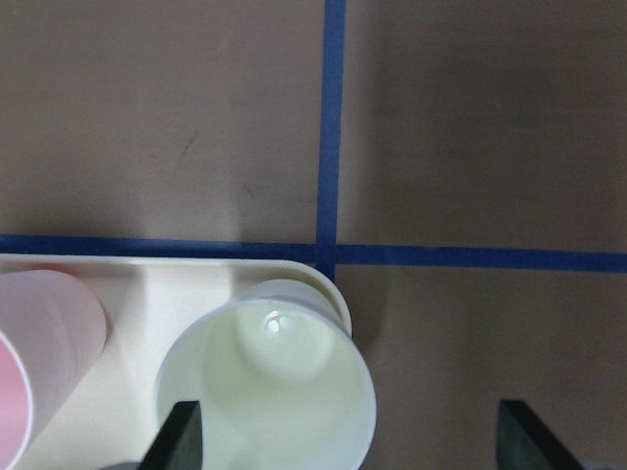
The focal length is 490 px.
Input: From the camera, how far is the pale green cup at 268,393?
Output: 24.8 centimetres
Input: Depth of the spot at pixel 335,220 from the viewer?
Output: 24.2 centimetres
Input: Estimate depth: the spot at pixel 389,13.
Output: 22.9 centimetres
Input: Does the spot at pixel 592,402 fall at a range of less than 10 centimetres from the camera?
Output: no
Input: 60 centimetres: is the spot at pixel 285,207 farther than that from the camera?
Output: no
